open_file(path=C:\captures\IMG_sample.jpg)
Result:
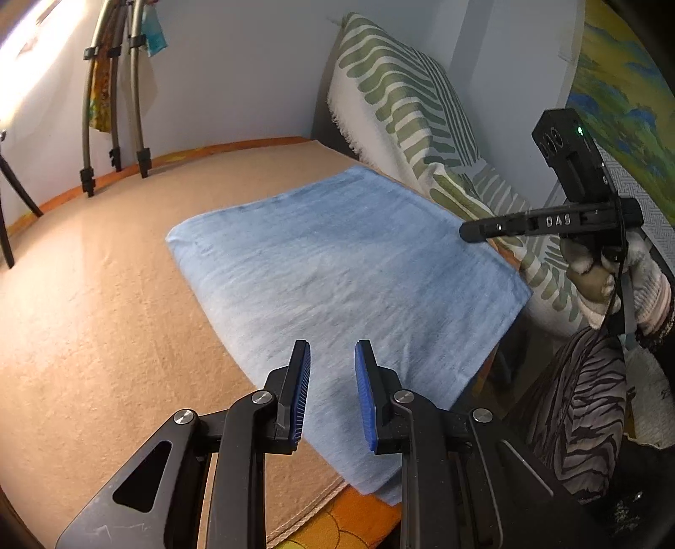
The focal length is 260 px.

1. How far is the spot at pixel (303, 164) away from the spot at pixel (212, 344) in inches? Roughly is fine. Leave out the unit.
15
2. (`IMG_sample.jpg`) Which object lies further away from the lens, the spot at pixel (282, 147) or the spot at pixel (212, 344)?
spot at pixel (282, 147)
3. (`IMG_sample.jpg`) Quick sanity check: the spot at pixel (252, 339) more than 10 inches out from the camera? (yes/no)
no
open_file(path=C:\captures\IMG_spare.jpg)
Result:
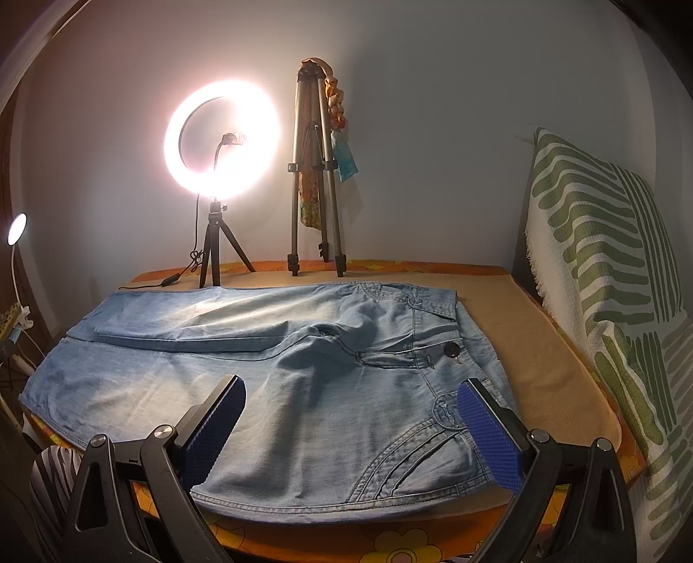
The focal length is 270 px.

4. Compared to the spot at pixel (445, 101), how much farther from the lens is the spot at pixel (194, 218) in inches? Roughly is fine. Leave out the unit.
5
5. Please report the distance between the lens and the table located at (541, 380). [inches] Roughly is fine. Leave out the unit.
11
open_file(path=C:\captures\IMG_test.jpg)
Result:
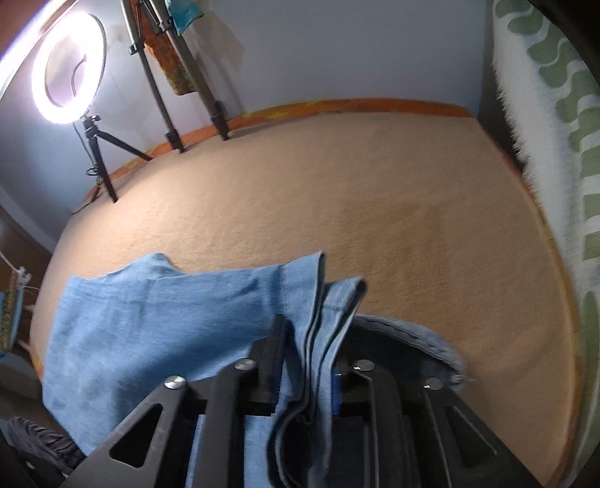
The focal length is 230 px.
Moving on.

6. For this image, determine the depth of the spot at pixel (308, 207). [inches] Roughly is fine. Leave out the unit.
10
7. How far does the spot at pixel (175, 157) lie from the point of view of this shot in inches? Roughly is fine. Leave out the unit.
15
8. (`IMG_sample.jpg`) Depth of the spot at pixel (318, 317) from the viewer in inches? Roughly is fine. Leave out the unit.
7
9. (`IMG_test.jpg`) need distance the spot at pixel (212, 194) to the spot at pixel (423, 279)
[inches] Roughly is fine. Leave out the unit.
11
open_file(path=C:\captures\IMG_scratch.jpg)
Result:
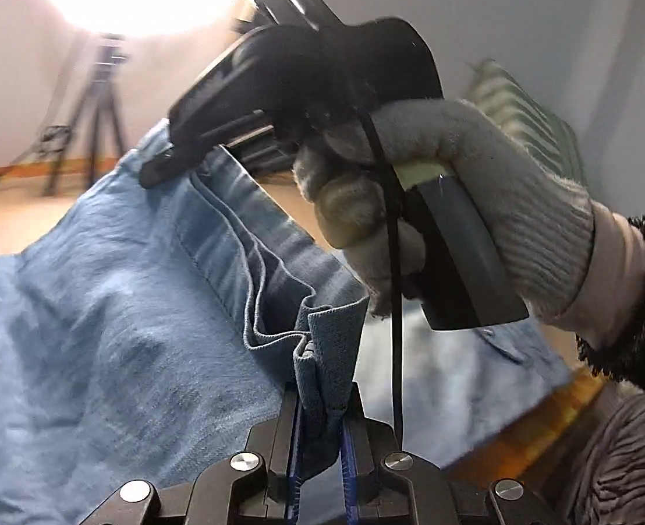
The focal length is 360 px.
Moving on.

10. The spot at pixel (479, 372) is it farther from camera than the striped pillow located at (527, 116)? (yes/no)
no
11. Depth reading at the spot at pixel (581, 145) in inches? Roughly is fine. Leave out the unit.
38
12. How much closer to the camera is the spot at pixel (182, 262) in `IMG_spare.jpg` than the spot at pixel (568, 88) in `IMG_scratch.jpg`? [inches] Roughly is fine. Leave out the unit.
7
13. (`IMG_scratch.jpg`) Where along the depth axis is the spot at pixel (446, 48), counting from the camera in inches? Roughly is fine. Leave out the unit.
25
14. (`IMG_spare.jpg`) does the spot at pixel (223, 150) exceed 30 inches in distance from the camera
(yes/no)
no
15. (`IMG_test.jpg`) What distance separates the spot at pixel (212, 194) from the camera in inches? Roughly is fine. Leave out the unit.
11
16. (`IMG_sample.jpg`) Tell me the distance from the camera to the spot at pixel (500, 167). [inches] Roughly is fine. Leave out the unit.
39
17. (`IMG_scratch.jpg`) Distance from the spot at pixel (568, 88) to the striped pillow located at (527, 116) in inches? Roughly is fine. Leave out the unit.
18
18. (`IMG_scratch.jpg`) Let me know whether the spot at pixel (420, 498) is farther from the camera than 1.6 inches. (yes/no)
yes
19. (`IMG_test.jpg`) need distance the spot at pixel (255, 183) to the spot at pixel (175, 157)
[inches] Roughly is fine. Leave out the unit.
10
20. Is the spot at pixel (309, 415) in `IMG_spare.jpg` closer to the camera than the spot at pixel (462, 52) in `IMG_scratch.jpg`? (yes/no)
yes
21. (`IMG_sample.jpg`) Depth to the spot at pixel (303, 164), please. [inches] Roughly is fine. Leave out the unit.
17
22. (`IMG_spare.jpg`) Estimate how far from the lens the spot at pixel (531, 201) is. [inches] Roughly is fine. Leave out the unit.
21
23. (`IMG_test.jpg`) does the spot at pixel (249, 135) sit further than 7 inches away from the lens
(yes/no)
yes
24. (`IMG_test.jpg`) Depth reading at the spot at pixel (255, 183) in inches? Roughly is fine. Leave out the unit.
11
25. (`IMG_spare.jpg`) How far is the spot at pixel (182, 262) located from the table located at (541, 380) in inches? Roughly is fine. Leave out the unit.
35
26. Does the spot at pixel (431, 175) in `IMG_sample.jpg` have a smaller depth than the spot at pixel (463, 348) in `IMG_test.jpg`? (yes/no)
no
